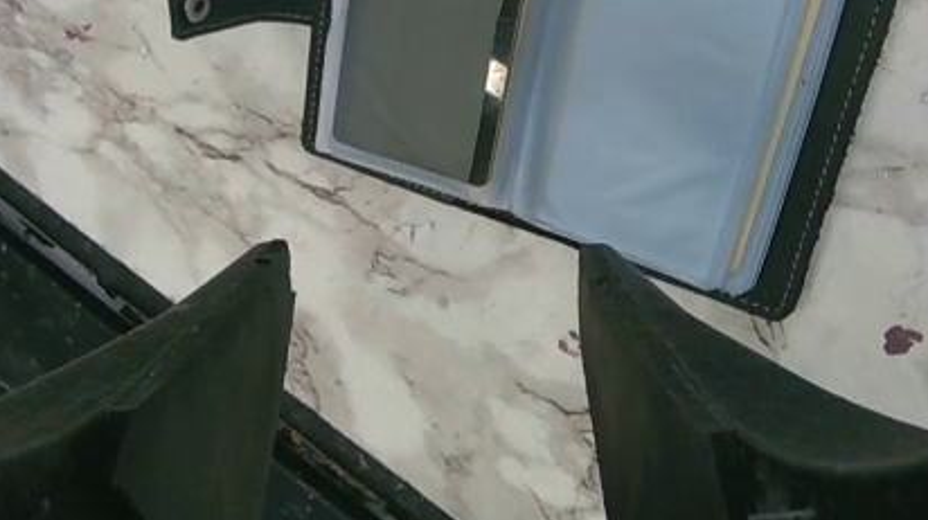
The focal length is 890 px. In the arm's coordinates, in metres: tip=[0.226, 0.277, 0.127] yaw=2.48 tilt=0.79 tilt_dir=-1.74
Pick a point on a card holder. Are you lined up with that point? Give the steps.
Card holder: pixel (577, 52)
Where the gripper would land, going straight down: (607, 155)
Gap right in the image ≈ -0.009 m
Gap up in the image ≈ 0.027 m
Image right, in the arm's axes = (cos(yaw), sin(yaw)) = (cos(2.48), sin(2.48)) = (-0.789, 0.614)
Image up, in the arm's axes = (-sin(yaw), cos(yaw)) = (-0.614, -0.789)
Move = gap right × image right + gap up × image up = -0.009 × (-0.789, 0.614) + 0.027 × (-0.614, -0.789) = (-0.009, -0.027) m
Target = tip + move = (0.226, 0.277) + (-0.009, -0.027) = (0.217, 0.250) m
Distance to move = √((-0.009)² + (-0.027)²) = 0.028 m
Lined up (within 0.02 m)? 0.028 ≥ 0.02, so no
